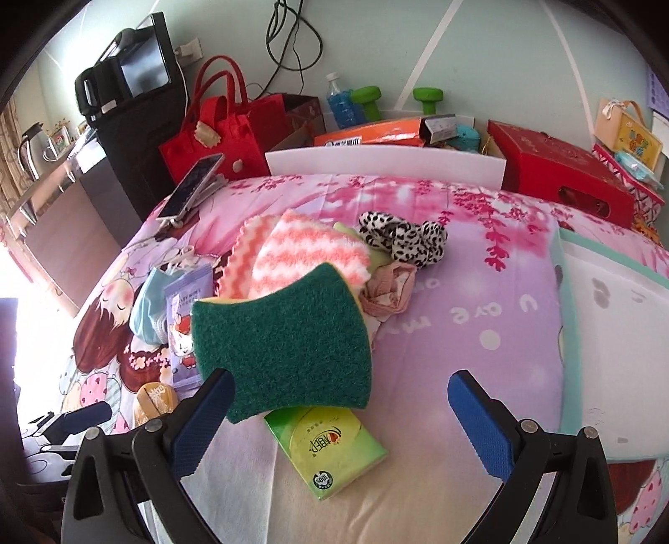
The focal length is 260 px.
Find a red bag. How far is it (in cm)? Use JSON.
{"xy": [222, 130], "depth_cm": 40.4}
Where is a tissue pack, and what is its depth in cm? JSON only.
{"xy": [326, 444], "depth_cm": 12.6}
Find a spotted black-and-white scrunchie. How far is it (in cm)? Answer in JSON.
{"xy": [402, 239], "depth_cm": 18.4}
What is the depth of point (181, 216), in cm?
34.6
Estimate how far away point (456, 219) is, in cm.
26.4
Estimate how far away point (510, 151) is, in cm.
35.0
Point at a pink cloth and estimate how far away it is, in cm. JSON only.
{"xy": [389, 293], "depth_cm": 18.7}
